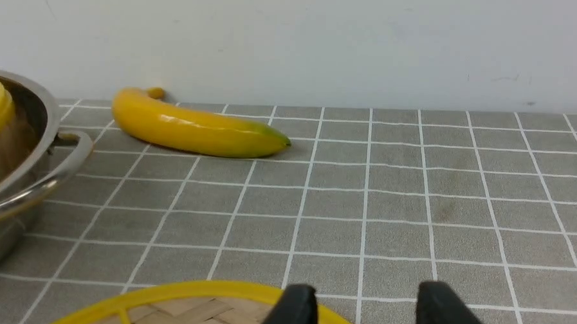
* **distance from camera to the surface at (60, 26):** 56.2cm
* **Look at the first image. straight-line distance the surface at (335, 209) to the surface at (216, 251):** 9.0cm
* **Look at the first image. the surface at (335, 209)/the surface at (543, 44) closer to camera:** The surface at (335, 209)
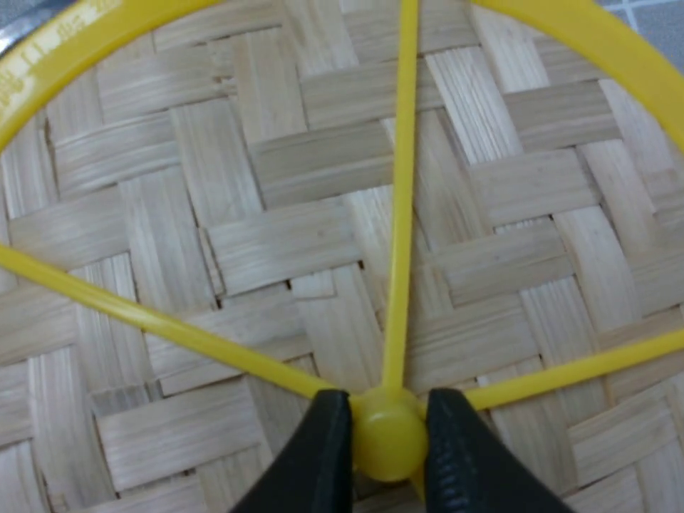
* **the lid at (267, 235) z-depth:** 13.2cm
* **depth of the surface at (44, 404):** 12.2cm
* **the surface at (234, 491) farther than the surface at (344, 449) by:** 2.2cm
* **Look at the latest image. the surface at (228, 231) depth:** 13.2cm
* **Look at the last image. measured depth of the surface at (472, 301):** 13.5cm
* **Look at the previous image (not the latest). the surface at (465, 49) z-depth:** 51.6cm
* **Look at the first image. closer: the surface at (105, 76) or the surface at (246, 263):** The surface at (246, 263)
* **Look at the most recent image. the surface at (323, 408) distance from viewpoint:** 10.4cm
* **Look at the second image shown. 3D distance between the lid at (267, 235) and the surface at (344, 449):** 5.1cm
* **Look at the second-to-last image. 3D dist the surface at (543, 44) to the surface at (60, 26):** 43.8cm
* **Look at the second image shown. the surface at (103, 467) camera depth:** 11.9cm
